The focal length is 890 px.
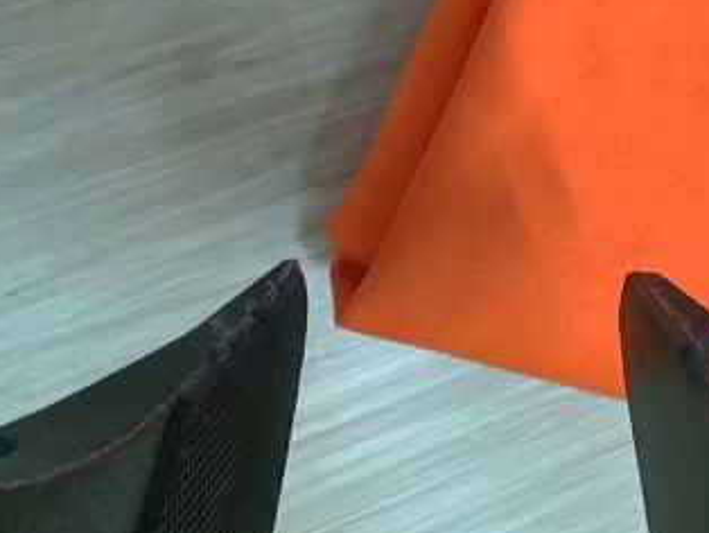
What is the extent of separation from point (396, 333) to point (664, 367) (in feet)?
0.25

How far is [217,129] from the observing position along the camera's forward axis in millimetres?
180

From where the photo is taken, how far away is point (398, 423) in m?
0.21

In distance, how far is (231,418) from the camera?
0.10 m

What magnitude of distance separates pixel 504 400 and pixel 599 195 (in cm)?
6.4

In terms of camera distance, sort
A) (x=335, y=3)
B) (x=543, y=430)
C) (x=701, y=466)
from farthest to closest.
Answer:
(x=543, y=430) > (x=335, y=3) > (x=701, y=466)

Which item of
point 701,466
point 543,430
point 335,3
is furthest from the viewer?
point 543,430

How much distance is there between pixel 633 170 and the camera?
0.18 meters

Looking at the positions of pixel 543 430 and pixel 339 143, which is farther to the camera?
pixel 543 430

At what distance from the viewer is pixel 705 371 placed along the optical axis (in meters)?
0.09

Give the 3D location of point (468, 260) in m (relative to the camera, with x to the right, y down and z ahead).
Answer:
(0.023, -0.001, 0.178)

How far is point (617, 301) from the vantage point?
0.609ft

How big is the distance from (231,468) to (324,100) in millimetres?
94

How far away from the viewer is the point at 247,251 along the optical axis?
19.1 cm

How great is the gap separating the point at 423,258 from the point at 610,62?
5.4 cm

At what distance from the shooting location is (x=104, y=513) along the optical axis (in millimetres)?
72

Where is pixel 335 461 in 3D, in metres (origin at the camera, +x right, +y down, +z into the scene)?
(-0.004, 0.045, 0.216)

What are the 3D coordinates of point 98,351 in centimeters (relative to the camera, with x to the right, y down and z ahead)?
(-5.2, 1.7, 19.4)

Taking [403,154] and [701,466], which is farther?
[403,154]

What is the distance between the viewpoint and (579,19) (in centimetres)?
16.3

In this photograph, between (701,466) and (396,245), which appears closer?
(701,466)

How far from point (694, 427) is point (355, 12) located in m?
0.11

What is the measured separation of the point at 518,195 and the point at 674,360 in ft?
0.24
